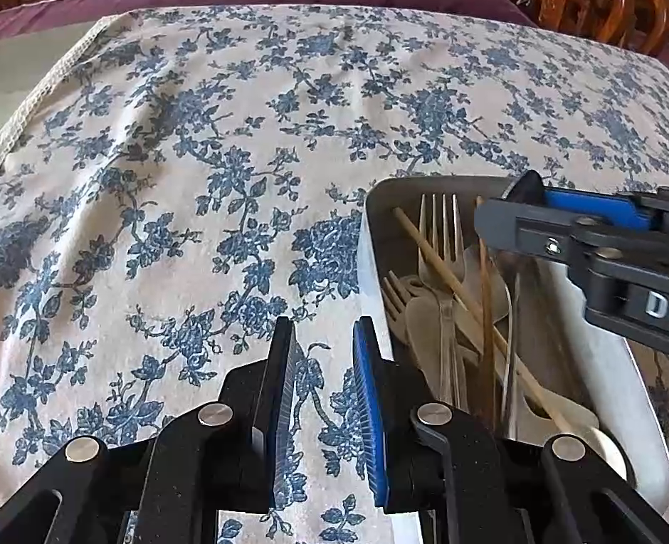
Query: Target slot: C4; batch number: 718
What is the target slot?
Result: The target slot is C4.
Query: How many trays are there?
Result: There is one tray.
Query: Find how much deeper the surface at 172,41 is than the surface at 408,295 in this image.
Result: 0.220 m.
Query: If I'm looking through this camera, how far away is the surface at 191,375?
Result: 0.218 m.
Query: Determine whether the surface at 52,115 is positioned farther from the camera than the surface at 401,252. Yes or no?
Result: Yes.
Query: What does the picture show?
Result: Black gripper jaws are above a table with a blue floral cloth, next to a metal tray of forks, spoons and sticks, with part of another black and blue device at the right.
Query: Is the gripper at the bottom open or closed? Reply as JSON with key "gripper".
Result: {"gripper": "open"}
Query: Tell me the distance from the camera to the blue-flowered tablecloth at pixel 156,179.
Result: 0.304 m.
